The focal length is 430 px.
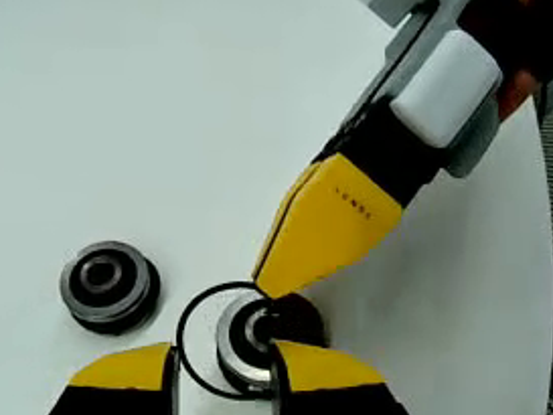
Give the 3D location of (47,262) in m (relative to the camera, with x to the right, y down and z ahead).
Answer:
(-0.118, 0.032, 0.201)

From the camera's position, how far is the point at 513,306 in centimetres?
18.3

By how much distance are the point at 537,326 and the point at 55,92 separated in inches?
14.65

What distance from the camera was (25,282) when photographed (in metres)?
0.192

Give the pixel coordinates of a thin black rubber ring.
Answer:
[211,341]

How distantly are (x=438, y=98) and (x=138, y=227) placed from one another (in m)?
0.165

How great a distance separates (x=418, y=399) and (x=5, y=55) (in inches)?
18.57

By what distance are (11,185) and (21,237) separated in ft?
0.167

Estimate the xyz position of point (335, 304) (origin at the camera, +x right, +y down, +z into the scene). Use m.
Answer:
(0.027, 0.044, 0.190)

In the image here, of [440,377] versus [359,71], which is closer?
[440,377]

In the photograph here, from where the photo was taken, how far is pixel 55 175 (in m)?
0.247

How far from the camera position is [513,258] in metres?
0.202

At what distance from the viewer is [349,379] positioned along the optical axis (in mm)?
97

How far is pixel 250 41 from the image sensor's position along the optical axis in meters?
0.363

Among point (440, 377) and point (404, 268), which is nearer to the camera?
point (440, 377)

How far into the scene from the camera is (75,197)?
233mm

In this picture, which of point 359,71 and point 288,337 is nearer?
point 288,337

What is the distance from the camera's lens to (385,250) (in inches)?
8.27
